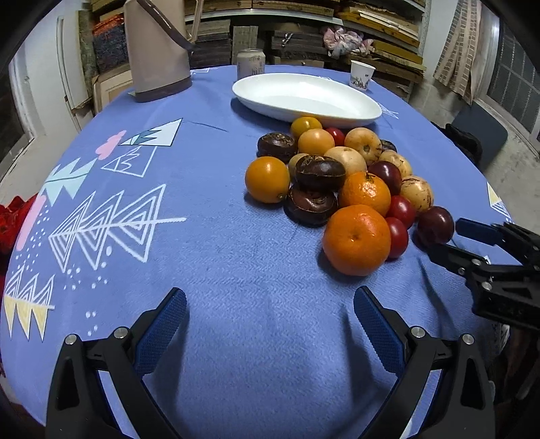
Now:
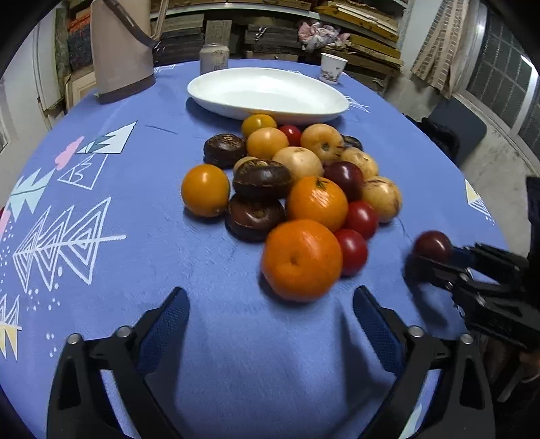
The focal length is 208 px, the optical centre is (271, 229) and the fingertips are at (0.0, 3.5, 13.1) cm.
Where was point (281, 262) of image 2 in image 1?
[344, 238]
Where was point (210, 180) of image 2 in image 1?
[274, 170]
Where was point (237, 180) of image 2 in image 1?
[299, 171]
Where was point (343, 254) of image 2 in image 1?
[391, 237]
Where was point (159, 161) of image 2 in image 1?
[213, 154]
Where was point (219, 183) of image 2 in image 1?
[282, 173]
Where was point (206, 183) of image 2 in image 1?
[270, 173]
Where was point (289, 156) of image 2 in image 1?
[339, 154]
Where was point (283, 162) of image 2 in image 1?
[336, 158]
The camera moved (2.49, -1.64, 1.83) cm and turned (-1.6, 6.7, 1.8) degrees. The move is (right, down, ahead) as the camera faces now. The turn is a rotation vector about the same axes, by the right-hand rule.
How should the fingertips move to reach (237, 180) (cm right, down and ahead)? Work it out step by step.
Match in image 1: (299, 171)
Lens distortion: small
Corrected for the turn = (299, 171) rotated by (1.6, -6.7, -1.8) degrees = (273, 165)
Parallax in x = 273 − 237 = 36 px
Pixels from centre = 273 − 271 = 2 px
Depth = (focal length × move right − pixels from centre × move ahead) / parallax = (208 × 2.49 − 2 × 1.83) / 36 = (517.92 − 3.66) / 36 = 514.26 / 36 = 14.3 cm
Right of the camera = (x − centre x) × depth / focal length = (237 − 271) × 14.3 / 208 = -2.3 cm
Down from the camera = (y − centre y) × depth / focal length = (180 − 229) × 14.3 / 208 = -3.4 cm
From the fingertips = (right, down, depth) − fingertips = (-2.3, -3.4, 14.3) − (0.0, 3.5, 13.1) = (-2.3, -6.9, 1.2) cm
Between the fingers? no
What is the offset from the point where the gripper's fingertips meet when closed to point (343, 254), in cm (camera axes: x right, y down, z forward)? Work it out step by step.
Match in image 1: (391, 237)
Lens distortion: noticeable, but triangulation still works here
Corrected for the turn = (391, 237) rotated by (1.6, -6.7, -1.8) degrees = (361, 228)
Parallax in y = 228 − 254 = -26 px
Pixels from centre = 228 − 229 = -1 px
Depth = (focal length × move down − pixels from centre × move ahead) / parallax = (208 × (-1.64) − (-1) × 1.83) / (-26) = (-341.12 − (-1.83)) / (-26) = -339.29 / (-26) = 13.0 cm
Right of the camera ≈ 4.7 cm
Down from the camera ≈ 1.6 cm
From the fingertips = (right, down, depth) − fingertips = (4.7, 1.6, 13.0) − (0.0, 3.5, 13.1) = (4.7, -1.9, -0.1) cm
Between the fingers? no
